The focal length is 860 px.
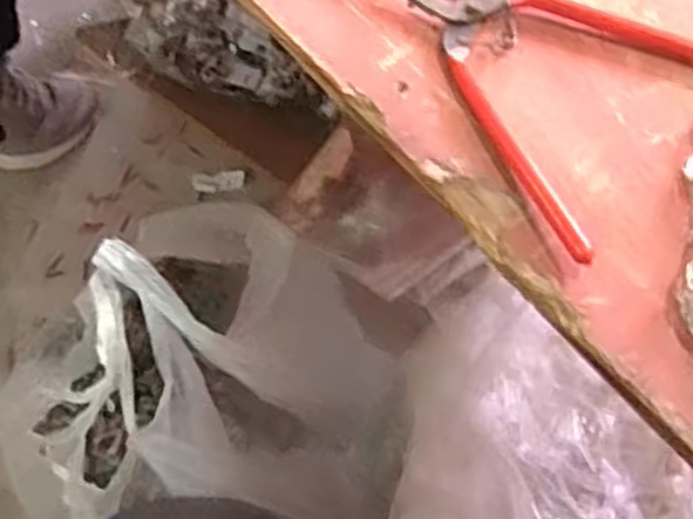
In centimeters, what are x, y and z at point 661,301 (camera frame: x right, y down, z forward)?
(11.6, 1.5, 31.1)

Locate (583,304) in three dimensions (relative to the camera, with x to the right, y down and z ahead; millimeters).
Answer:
(87, 16, 311)

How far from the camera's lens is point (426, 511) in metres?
0.657

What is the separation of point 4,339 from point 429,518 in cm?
48.4

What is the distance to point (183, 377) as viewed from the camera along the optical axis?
1.888 feet

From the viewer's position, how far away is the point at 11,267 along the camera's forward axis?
0.922 m

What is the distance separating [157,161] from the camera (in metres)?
0.967

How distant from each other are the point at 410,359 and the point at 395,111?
51.2 centimetres

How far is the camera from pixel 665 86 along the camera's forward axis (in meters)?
0.353

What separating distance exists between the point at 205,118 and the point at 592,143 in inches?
18.22

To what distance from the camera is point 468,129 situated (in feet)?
1.117

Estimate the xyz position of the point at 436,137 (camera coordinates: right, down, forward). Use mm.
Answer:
(37, -49, 339)

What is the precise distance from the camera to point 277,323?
0.617 meters

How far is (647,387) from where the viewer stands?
0.974 feet

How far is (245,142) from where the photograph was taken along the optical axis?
746 millimetres
